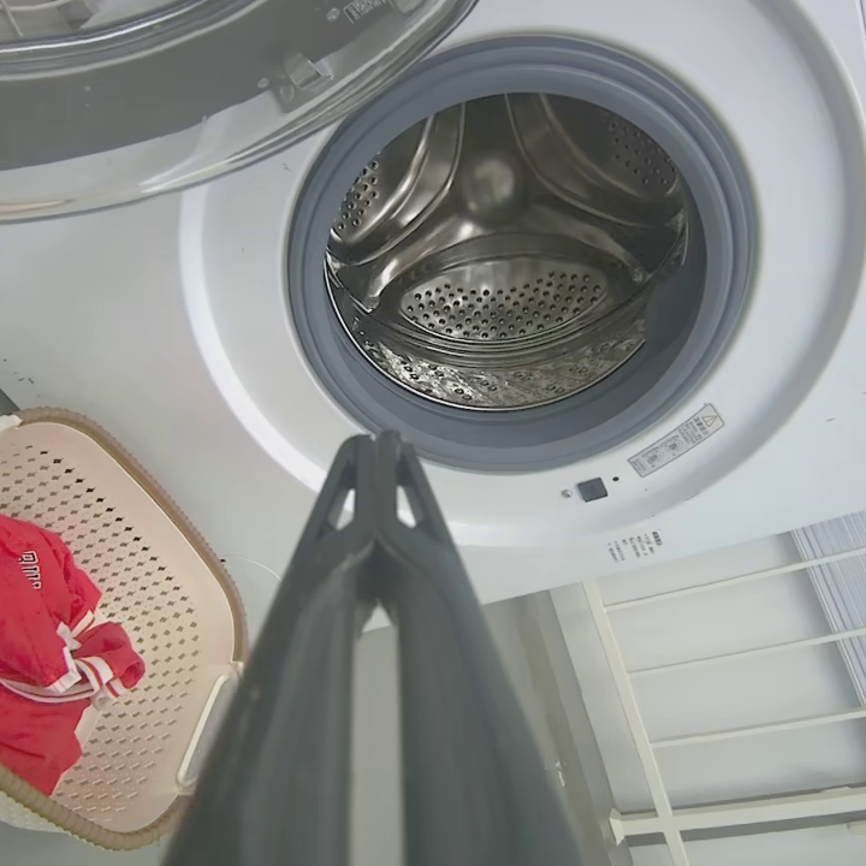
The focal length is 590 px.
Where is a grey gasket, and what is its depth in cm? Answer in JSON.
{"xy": [522, 434], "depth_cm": 54.1}
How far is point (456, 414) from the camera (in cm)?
56.3
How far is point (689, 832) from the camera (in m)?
1.60
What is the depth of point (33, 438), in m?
0.47
